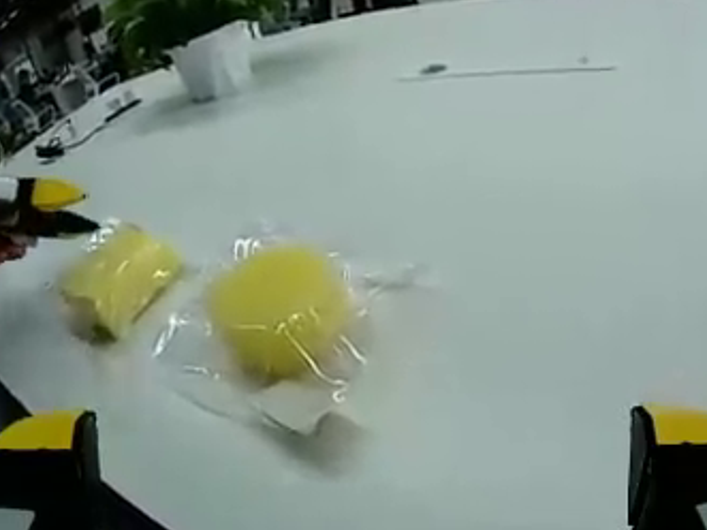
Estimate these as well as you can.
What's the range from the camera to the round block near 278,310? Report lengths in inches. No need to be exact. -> Approx. 9 in
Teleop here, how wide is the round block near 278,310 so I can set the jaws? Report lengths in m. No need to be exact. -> Approx. 0.08 m
